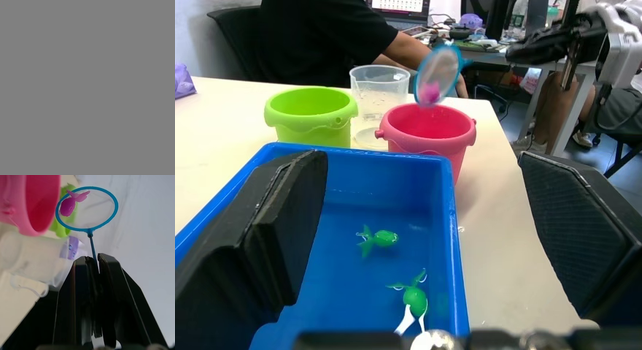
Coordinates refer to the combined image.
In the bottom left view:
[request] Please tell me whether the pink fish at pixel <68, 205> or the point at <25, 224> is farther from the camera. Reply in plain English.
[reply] Looks like the pink fish at pixel <68, 205>.
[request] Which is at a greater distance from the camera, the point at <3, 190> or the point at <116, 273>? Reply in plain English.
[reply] The point at <3, 190> is farther.
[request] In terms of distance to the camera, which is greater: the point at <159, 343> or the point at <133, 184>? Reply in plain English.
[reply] The point at <133, 184> is the farther one.
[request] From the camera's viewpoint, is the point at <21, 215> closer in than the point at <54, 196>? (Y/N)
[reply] Y
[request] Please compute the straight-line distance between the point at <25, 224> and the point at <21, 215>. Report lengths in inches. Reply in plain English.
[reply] That's roughly 0.5 inches.
